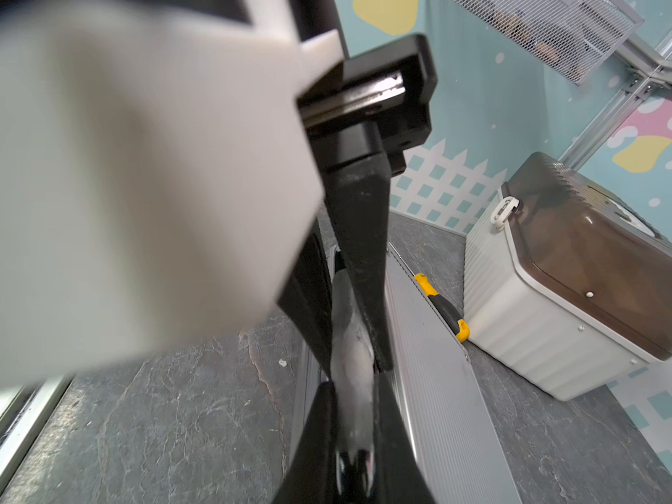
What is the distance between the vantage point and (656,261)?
0.27m

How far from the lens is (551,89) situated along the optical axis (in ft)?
1.77

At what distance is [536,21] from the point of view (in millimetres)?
347

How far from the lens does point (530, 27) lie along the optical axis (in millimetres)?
350

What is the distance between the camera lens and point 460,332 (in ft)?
1.24

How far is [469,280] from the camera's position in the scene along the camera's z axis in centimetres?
47.8

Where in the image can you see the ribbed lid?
[427, 371]

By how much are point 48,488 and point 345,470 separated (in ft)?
0.72

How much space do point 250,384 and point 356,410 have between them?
20.6 cm

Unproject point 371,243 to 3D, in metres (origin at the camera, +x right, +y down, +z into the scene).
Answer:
(0.012, -0.003, 0.092)

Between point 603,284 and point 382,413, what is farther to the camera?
point 603,284

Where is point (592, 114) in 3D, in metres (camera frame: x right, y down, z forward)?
(0.550, -0.274, 0.573)

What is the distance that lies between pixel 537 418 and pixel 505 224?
0.25 metres

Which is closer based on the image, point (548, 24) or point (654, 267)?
point (654, 267)

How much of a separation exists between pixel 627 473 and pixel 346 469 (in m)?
0.52

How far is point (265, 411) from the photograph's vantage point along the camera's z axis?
24.8 cm

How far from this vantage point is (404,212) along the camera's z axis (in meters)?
0.70
